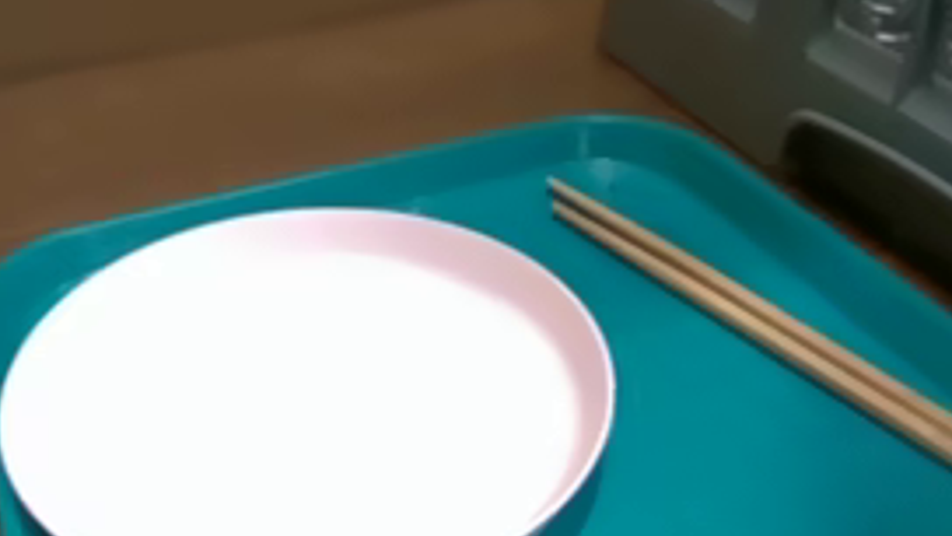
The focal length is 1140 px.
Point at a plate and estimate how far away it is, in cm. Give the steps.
Position in the image: (309, 397)
Edge pixels: (1, 418), (610, 418)
Size in pixels = 610 - 1 = 609 px
Physical size ≈ 18.1 cm
Distance from the camera = focal length · physical size / size in pixels = 1140 · 18.1 / 609 = 33.9 cm
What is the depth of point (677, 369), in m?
0.377
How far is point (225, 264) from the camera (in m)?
0.411
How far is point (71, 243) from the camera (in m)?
0.430
